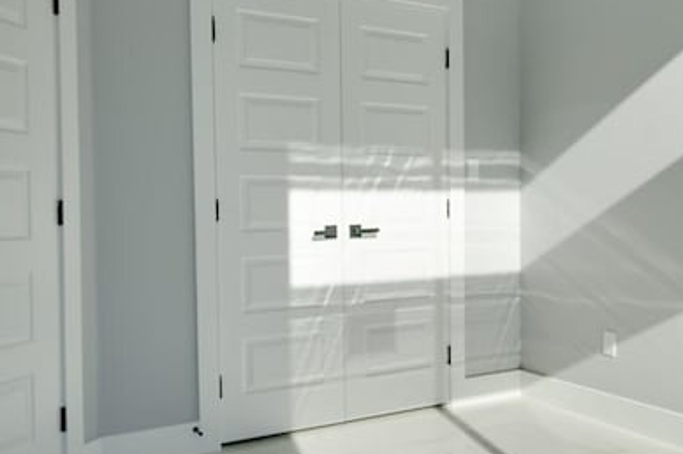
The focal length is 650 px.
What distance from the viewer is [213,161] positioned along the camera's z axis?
301 centimetres

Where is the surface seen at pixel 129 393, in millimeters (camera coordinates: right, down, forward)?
(-925, 729, 2857)

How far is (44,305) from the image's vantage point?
2582 mm

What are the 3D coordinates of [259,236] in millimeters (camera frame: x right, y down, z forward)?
(-391, 48, 3131)

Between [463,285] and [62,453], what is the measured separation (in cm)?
217

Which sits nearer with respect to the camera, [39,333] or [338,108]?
[39,333]

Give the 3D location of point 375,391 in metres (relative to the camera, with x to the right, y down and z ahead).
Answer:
(0.19, 0.88, 3.43)

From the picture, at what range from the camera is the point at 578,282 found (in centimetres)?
345

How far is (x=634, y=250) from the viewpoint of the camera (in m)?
3.10

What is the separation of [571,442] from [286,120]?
2058mm

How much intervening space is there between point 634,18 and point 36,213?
2.83m

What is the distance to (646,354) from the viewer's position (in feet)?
9.98

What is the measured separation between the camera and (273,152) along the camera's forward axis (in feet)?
10.3

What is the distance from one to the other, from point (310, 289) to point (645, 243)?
1642mm

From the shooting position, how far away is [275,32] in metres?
3.16

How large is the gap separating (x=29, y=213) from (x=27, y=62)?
575 millimetres

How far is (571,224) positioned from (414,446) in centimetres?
147

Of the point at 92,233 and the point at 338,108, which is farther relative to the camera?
the point at 338,108

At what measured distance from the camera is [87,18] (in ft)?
9.05

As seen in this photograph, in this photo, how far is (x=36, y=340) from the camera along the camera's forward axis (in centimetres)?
255

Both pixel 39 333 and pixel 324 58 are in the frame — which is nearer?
pixel 39 333
